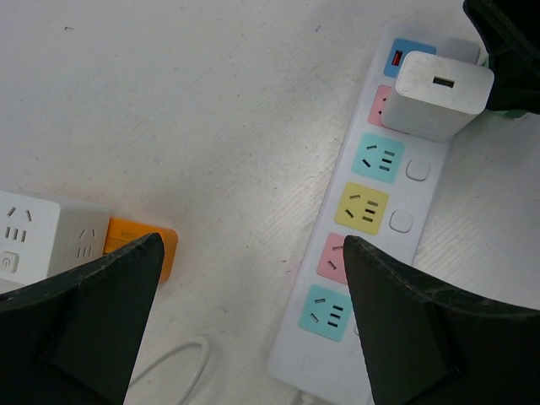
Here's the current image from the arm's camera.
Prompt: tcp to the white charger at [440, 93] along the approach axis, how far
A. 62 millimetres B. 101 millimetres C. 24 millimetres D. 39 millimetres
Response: B.

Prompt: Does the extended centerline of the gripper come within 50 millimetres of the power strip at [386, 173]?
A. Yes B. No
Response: B.

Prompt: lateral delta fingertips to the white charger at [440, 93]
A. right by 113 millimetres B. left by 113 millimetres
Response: A.

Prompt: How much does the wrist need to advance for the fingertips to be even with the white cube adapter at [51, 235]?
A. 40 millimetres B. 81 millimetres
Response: A.

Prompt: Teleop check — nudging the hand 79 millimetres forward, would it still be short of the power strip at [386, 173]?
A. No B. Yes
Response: B.

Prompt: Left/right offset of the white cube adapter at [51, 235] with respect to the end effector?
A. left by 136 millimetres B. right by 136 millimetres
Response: A.

